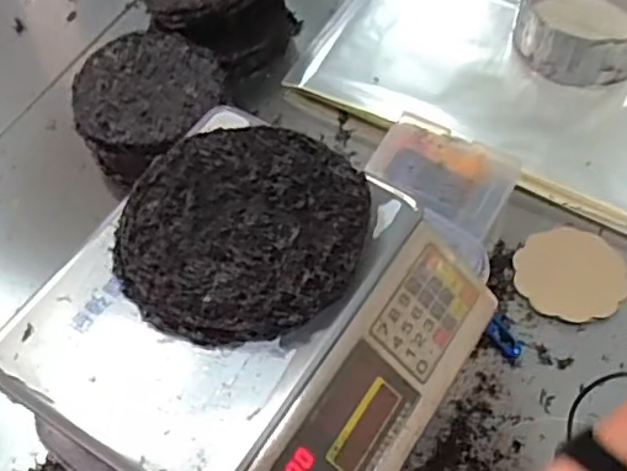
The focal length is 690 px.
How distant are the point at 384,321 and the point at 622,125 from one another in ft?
2.058

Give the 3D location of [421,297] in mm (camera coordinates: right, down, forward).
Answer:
(99, 57, 621)

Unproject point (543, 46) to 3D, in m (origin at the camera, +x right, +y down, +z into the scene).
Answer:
(0.332, -0.269, 1.009)

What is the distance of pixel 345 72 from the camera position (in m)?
1.047

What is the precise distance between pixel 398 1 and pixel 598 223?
49.2 centimetres

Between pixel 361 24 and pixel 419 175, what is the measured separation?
34.3cm

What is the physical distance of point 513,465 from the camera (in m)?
0.759

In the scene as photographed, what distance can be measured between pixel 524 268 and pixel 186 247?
2.976 ft

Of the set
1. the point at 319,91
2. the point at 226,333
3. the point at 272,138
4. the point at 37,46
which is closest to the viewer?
the point at 226,333

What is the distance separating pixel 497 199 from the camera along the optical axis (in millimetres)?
915

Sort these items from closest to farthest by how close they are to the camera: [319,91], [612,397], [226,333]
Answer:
1. [226,333]
2. [612,397]
3. [319,91]

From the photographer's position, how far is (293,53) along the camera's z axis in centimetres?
119.5

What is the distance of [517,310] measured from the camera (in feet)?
2.838

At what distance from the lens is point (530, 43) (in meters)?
1.054

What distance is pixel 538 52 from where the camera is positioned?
1.041 metres

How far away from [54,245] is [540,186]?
67.3 centimetres

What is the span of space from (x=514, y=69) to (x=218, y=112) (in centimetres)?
59.1

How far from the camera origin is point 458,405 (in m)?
0.801

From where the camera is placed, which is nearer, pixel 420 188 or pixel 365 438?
pixel 365 438

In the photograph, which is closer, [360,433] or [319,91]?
[360,433]

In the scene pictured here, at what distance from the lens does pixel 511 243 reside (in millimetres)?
919

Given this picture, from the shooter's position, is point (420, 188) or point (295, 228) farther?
point (420, 188)

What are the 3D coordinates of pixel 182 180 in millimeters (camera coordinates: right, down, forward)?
(-111, -45, 606)
